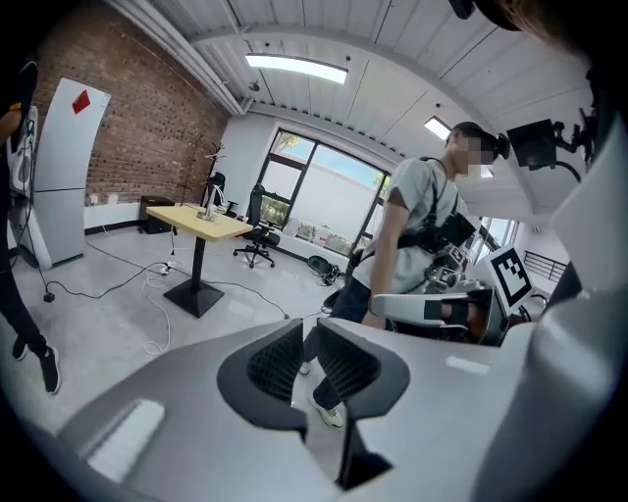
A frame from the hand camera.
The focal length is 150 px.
[INFO] pixel (243, 279) depth value: 5.6 ft.
[INFO] camera proximity pixel (225, 332) vs pixel (285, 166): Pixel (225, 332).
[INFO] camera-to-pixel (342, 174) distance: 10.1 ft.
[INFO] pixel (314, 262) z-depth: 10.3 ft.
[INFO] distance camera to pixel (287, 136): 9.5 ft.
[INFO] pixel (372, 116) distance from viewpoint: 5.9 ft.
